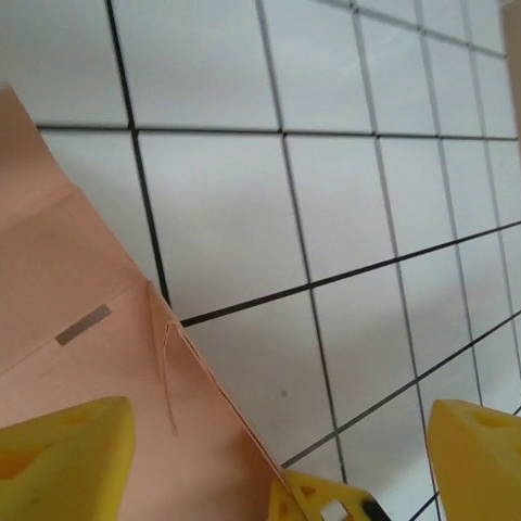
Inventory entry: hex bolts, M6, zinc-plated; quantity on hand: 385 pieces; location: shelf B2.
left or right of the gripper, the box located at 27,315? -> left
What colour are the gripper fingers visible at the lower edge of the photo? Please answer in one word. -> Yellow
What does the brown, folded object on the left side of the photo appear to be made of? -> It appears to be cardboard.
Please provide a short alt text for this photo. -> A close, tilted view from a gripper shows cardboard beside a tiled surface with dark grout lines.
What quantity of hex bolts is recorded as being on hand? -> 385 pieces
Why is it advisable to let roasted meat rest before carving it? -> Resting allows the meat to retain more of its juices when it is carved.
